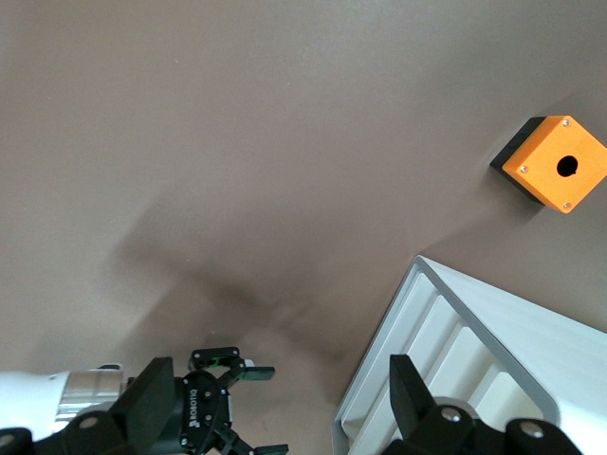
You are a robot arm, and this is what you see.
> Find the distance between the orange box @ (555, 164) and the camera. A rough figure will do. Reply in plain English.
The orange box @ (555, 164) has a depth from the camera of 38 centimetres.
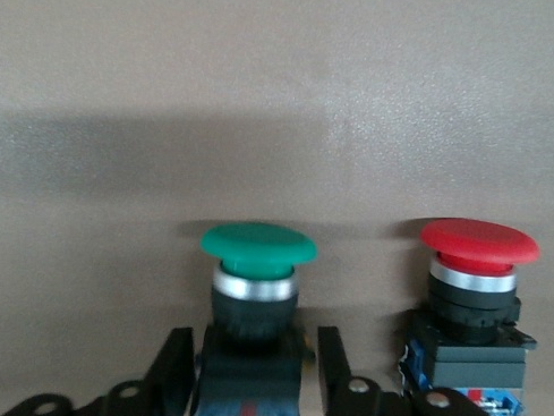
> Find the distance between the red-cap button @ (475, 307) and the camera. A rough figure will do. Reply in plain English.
The red-cap button @ (475, 307) has a depth from the camera of 15 centimetres.
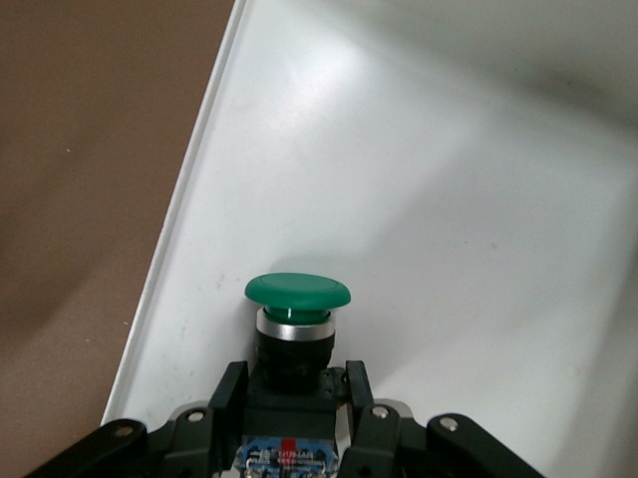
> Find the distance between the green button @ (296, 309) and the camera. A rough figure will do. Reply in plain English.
The green button @ (296, 309) has a depth from the camera of 13 centimetres.
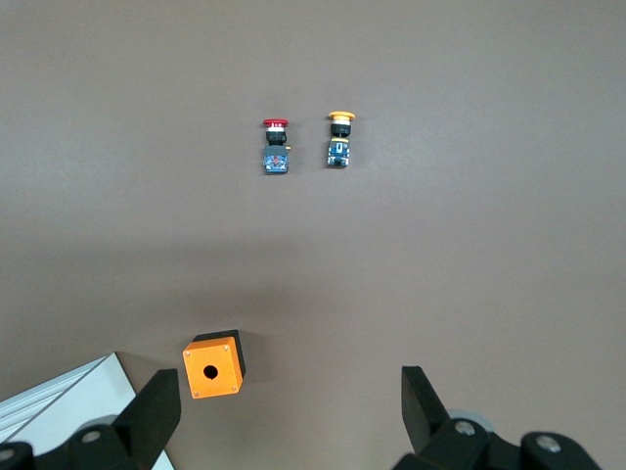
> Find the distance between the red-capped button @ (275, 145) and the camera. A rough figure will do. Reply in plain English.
The red-capped button @ (275, 145) has a depth from the camera of 56 centimetres.
